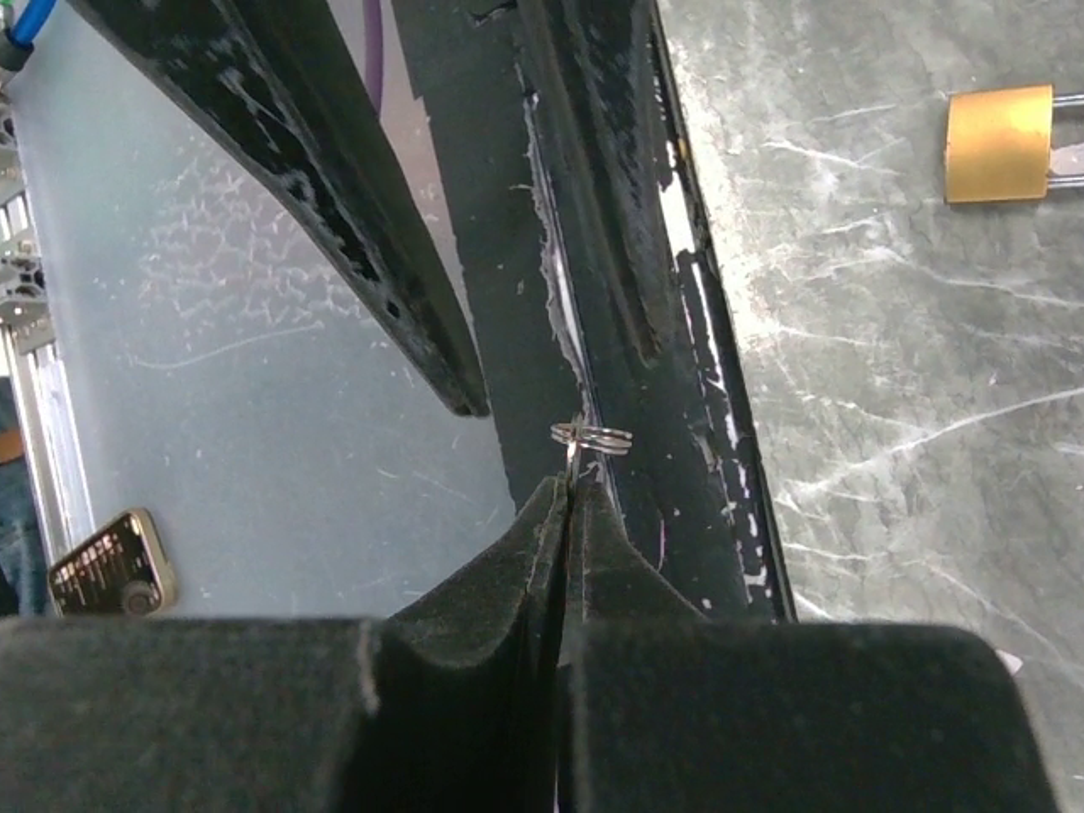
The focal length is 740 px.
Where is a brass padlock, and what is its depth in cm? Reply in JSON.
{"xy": [998, 119], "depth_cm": 24.2}
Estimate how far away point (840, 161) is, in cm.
27.8
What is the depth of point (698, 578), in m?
0.32
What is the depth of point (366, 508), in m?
0.41
